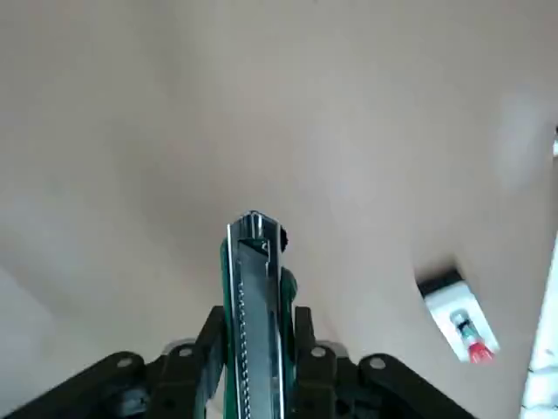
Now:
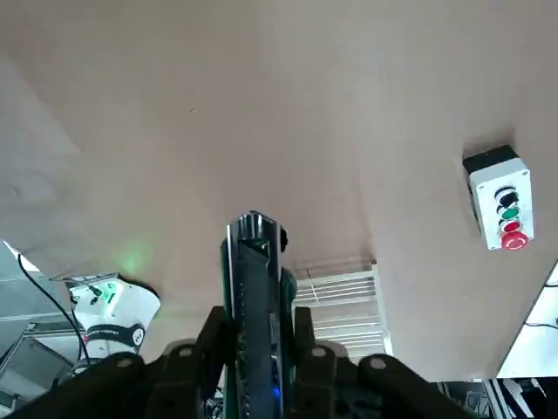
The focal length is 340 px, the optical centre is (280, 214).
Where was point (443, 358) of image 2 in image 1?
out of view
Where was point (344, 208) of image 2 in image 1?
[316, 329]
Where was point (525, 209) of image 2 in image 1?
[482, 325]
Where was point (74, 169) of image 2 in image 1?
[52, 319]
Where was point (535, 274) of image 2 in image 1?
[515, 367]
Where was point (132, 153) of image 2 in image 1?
[107, 302]
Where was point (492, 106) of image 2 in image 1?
[433, 240]
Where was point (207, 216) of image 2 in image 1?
hidden
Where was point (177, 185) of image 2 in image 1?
[153, 324]
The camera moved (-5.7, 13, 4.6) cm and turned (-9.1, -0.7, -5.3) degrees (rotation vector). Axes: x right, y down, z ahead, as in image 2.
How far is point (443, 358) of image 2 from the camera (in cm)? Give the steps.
Match in image 1: out of view, so can't triangulate
Estimated depth ~ 101.6 cm
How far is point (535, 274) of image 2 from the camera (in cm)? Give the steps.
Match in image 1: (515, 367)
Lens distortion: small
With the camera's turn undone = (515, 367) rotated by (9.1, 0.7, 5.3) degrees = (495, 327)
Disparity in y = 327 - 274 = 53 px
Pixels from centre = 327 - 214 = 113 px
Depth = (focal length * move down - pixels from centre * move ahead) / disparity = (340 * 13 - 113 * 4.6) / 53 = (4420 - 519.8) / 53 = 3900.2 / 53 = 73.6 cm
